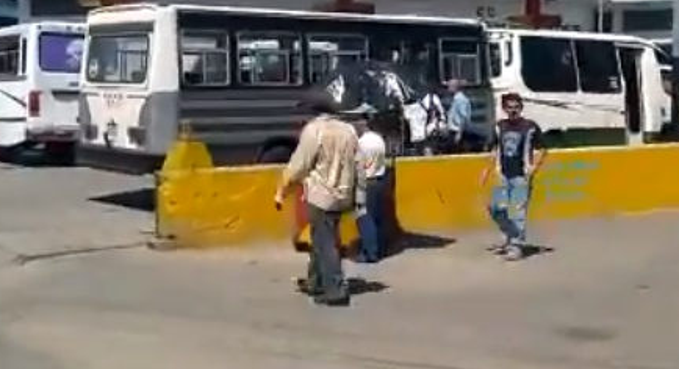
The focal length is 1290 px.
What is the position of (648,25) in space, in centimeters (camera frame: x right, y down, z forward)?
(1243, -643, 5315)

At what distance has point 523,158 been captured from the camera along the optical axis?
12283 mm

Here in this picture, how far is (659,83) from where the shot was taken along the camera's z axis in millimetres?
23471

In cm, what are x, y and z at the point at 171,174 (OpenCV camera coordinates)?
(-162, -10, 1238)

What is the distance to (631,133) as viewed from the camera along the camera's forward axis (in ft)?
75.4

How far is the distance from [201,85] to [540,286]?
233 inches

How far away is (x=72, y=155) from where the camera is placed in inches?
951

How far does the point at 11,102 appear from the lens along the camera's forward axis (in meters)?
23.5

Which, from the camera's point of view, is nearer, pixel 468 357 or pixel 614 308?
pixel 468 357

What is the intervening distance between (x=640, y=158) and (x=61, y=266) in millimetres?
7896

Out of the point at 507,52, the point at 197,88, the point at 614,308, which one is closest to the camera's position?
the point at 614,308

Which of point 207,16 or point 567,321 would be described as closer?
point 567,321

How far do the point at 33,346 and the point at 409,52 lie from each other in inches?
417

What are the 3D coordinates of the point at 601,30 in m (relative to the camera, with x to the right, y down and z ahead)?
(10.28, -6.08, 51.68)

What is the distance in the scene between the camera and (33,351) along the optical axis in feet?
27.2

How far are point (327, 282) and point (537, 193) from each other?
228 inches

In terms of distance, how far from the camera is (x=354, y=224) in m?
12.7

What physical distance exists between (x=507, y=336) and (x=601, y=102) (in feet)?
46.2

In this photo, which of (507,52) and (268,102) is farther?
(507,52)

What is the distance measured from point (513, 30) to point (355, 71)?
8635 mm

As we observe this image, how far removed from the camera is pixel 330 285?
32.9ft

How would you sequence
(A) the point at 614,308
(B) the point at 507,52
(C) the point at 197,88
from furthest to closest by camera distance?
(B) the point at 507,52 → (C) the point at 197,88 → (A) the point at 614,308

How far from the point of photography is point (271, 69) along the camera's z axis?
1635 centimetres
